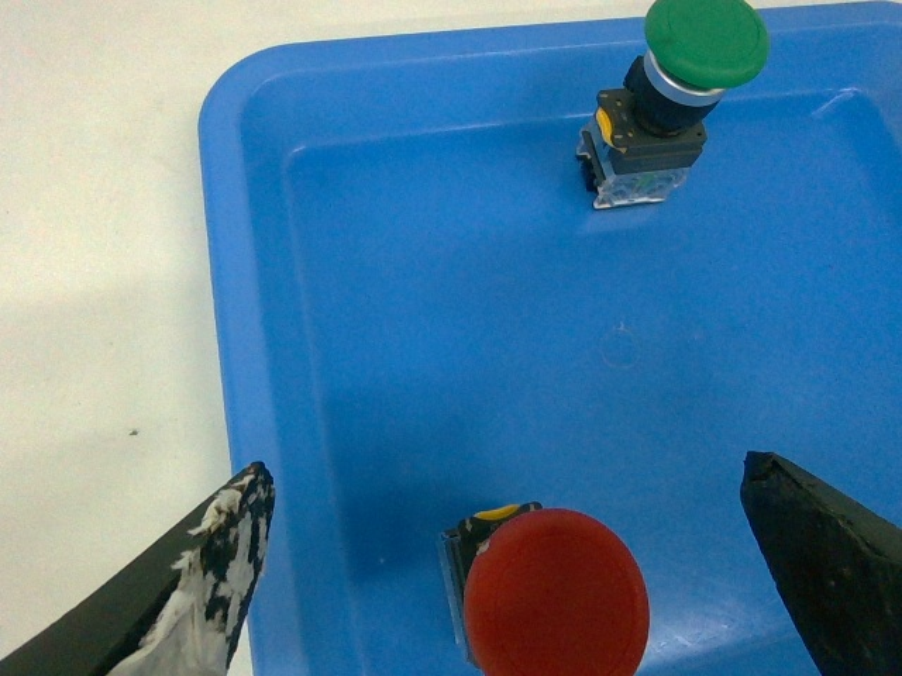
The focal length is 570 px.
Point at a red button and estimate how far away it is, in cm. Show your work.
Location: (553, 596)
Endpoints: (464, 592), (646, 592)
Size in the image = 646 − 464 = 182 px
True size ≈ 3.7 cm
Distance from the camera = focal length × true size / size in the image = 570 × 3.7 / 182 = 11.6 cm
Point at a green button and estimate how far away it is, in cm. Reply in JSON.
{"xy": [705, 40], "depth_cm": 16.9}
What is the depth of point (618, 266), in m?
0.225
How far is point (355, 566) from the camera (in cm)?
17.8
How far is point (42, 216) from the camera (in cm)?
20.6
